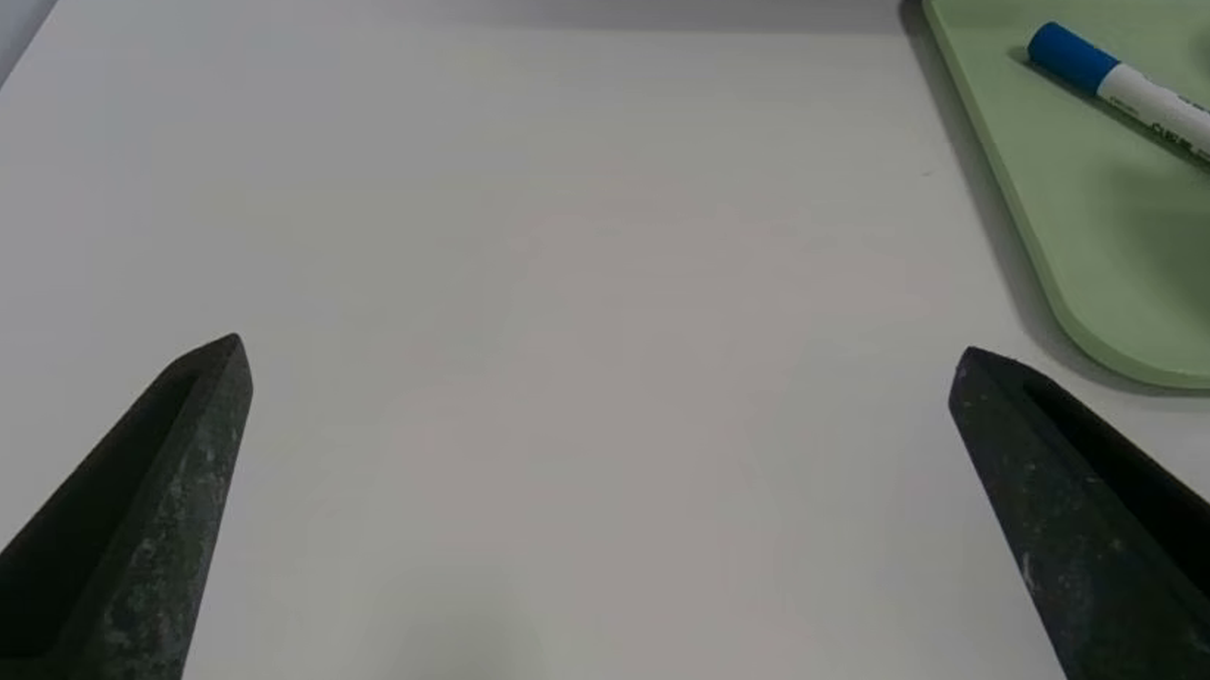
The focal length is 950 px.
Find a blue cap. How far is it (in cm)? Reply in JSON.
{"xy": [1062, 53], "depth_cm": 40.9}
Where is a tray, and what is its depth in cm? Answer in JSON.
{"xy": [1166, 306], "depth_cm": 33.2}
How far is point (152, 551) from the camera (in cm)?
8.9
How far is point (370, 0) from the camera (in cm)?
46.1
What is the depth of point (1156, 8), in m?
0.455
